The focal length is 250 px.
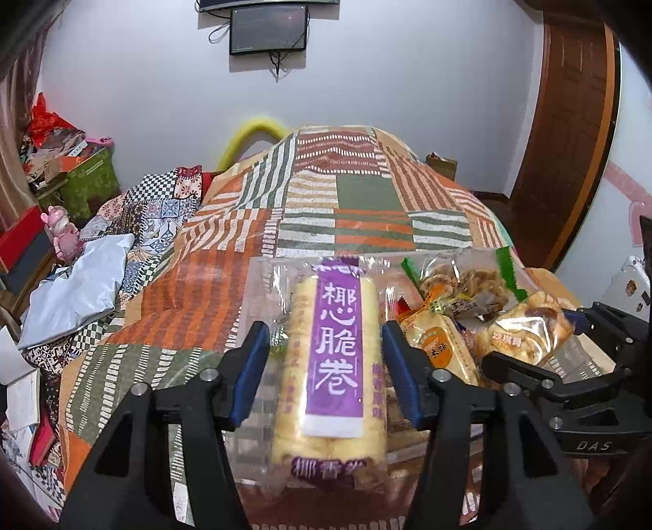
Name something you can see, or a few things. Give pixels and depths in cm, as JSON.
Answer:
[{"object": "purple label", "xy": [332, 367], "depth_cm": 9.3}, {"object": "orange-labelled biscuit pack", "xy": [440, 351], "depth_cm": 14.3}]

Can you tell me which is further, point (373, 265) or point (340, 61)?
point (340, 61)

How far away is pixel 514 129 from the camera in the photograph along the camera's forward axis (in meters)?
1.441

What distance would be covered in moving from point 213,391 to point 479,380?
14.8cm

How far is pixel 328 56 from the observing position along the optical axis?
1.027 m

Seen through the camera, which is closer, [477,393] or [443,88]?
[477,393]

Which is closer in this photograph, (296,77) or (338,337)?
(338,337)

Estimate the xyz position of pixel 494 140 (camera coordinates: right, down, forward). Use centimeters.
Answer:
(135.8, -99.0, 151.5)

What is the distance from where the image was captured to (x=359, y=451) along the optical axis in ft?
0.231

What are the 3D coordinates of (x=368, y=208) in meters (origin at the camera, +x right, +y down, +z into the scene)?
(0.067, -0.088, 0.394)

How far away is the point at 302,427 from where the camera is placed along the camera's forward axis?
7.5cm

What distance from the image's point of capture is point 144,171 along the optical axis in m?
1.202

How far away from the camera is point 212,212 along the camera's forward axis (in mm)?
420

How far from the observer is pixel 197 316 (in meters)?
0.231

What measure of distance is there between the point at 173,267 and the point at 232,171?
503 mm

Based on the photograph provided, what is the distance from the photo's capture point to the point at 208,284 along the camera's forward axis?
0.280 metres

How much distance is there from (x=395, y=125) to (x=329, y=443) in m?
1.665

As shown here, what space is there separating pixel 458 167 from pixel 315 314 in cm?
201.0
